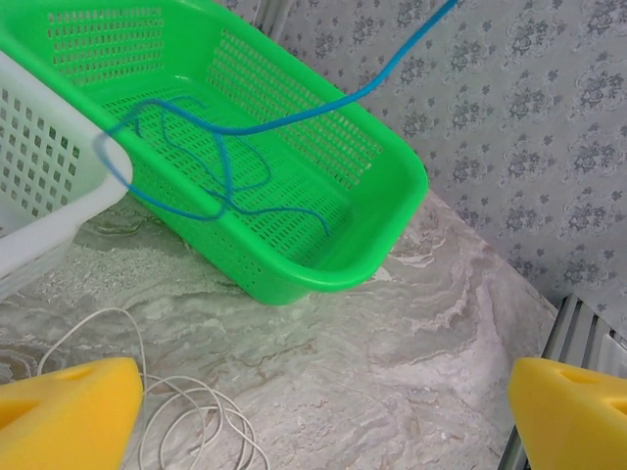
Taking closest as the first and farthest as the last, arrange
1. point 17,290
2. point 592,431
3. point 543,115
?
point 592,431
point 17,290
point 543,115

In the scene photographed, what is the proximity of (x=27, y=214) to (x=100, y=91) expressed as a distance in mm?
187

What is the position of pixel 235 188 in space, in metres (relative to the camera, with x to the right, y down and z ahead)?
(-0.088, -0.050, 0.409)

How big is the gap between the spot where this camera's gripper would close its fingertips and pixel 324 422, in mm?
235

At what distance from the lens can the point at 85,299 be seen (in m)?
0.281

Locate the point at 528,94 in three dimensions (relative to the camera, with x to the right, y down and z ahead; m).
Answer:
(0.298, -0.200, 0.539)

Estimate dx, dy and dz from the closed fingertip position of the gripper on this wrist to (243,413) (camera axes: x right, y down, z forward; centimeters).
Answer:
(-5.6, 9.5, 18.5)

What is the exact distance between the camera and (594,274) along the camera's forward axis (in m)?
0.564

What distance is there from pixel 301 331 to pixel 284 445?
94mm

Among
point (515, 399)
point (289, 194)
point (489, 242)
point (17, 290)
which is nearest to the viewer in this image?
point (515, 399)

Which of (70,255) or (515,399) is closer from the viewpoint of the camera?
(515,399)

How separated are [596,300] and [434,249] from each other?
0.932 feet

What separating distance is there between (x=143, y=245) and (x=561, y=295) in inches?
23.84

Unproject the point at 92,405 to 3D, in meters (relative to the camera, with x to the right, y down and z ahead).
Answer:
(-0.046, 0.034, 0.077)

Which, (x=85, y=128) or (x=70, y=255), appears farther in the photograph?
(x=70, y=255)

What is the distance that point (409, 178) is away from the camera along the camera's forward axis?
41.3cm

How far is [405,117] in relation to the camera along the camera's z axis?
0.665 m

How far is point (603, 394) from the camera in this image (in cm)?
7.1

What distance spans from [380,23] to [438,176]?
0.274 meters

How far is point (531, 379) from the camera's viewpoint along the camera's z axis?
0.084 m

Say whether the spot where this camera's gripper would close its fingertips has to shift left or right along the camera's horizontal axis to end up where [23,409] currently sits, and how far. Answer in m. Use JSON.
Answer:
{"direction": "left", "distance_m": 0.056}

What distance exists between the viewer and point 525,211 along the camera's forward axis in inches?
23.38

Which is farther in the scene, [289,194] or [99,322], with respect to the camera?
[289,194]

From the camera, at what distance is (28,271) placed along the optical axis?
0.797ft

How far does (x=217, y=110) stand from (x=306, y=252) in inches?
8.92

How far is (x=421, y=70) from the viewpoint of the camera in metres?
0.619

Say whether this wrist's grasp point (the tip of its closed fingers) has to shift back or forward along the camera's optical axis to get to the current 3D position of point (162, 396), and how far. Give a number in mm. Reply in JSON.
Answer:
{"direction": "forward", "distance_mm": 170}
